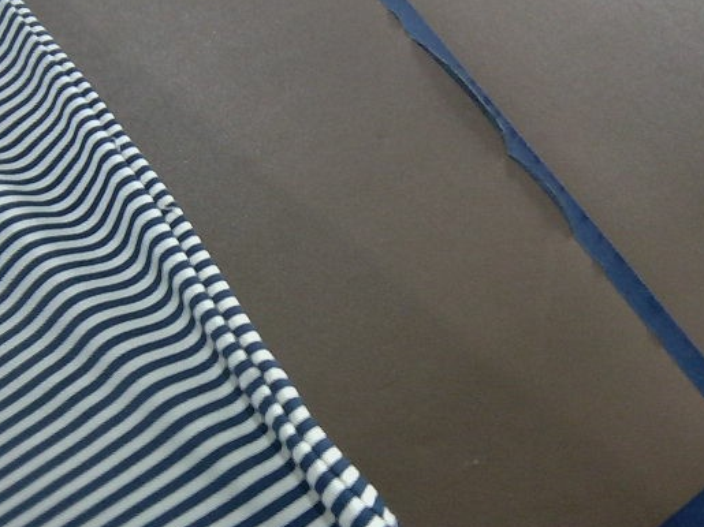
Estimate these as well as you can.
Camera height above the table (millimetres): 227
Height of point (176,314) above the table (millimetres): 32
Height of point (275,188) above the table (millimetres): 0
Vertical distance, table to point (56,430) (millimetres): 27
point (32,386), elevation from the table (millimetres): 24
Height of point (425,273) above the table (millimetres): 0
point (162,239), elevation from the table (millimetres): 31
